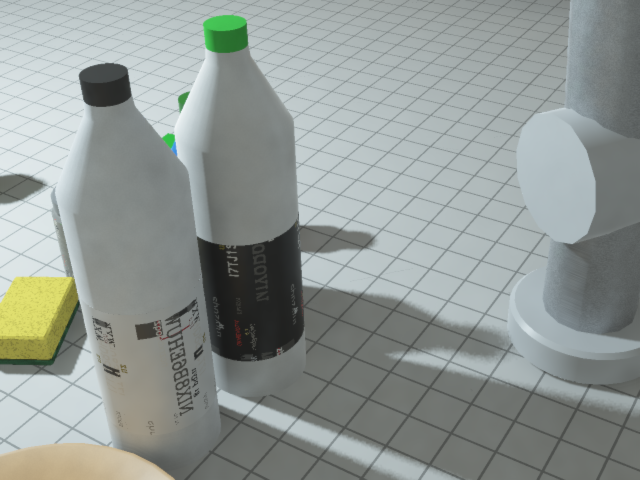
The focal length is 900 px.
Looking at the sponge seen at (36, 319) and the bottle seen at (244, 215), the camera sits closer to the bottle.
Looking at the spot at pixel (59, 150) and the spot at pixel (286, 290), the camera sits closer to the spot at pixel (286, 290).
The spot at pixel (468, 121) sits 116.4cm from the camera.
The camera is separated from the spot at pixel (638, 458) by 69.2cm.
